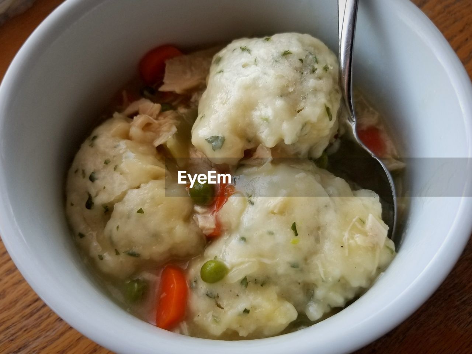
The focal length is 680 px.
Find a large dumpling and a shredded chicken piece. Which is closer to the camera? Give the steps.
Large dumpling: pixel (289, 250), depth ~ 20.1 cm
Shredded chicken piece: pixel (188, 70), depth ~ 24.4 cm
Depths: 20.1 < 24.4
Answer: large dumpling
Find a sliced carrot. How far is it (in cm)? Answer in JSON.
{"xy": [171, 298], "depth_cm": 21.0}
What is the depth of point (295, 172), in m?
0.214
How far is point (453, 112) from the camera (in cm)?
19.4
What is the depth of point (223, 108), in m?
0.212
